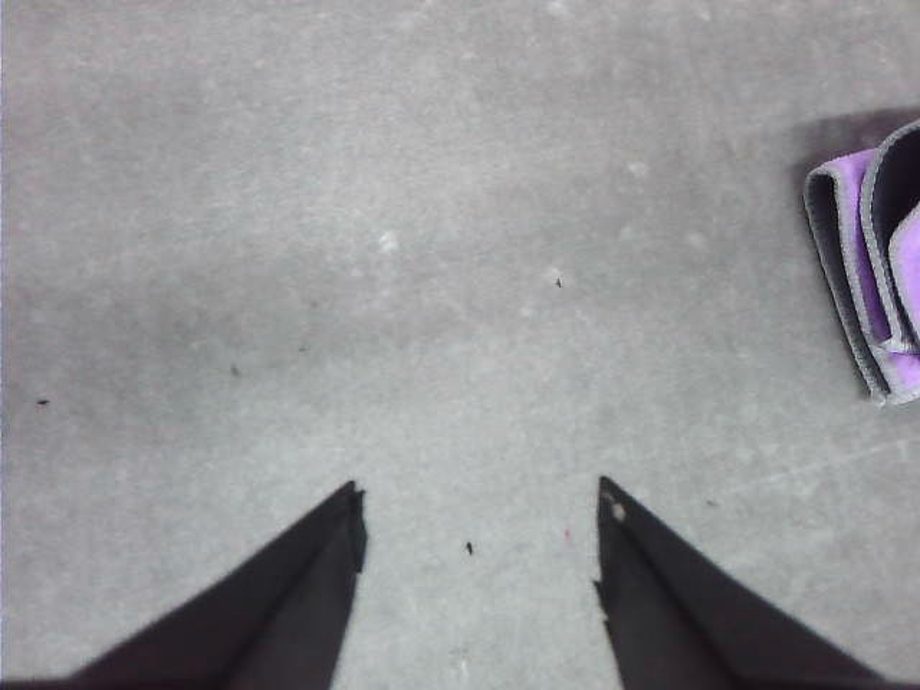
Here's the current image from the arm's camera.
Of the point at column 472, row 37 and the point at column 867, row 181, the point at column 867, row 181 is higher.
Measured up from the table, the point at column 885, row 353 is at 0.015 meters.
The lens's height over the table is 0.290 meters.
